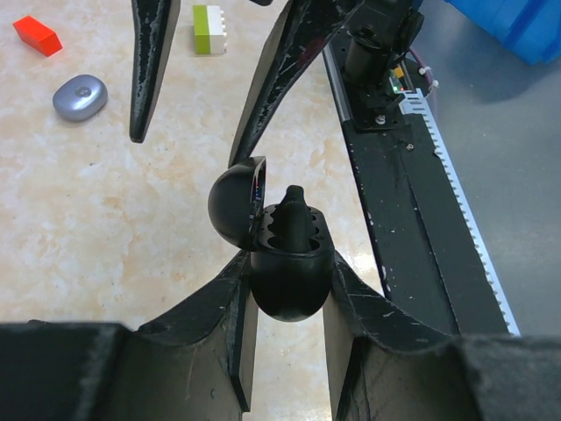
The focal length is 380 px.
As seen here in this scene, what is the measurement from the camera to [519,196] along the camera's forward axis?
1.529ft

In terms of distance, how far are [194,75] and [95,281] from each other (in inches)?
11.67

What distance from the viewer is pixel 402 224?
433 millimetres

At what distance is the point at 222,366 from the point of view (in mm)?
70

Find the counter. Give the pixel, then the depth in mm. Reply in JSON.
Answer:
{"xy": [42, 229], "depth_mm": 391}

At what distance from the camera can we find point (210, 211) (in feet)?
0.348

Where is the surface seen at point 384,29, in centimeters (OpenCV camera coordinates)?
(11.8, -20.5, 42.5)

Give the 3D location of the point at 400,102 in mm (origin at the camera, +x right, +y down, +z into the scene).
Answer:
(161, -146, 506)

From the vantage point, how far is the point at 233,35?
0.562m

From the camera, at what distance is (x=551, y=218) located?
17.86 inches

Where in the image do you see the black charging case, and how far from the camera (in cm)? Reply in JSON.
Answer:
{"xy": [290, 294], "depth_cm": 10.0}

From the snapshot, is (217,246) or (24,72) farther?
(24,72)

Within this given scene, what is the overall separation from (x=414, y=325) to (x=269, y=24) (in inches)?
23.41

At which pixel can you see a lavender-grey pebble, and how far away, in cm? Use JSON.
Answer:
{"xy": [79, 96], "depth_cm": 44.7}

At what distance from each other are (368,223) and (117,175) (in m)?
0.289

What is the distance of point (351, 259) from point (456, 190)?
168 mm

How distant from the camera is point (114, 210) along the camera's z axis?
409 millimetres

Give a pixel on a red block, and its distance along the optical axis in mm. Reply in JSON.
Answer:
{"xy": [36, 36], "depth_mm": 489}

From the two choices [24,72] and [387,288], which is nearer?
[387,288]

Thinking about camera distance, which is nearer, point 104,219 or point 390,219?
point 104,219

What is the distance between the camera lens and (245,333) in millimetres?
101
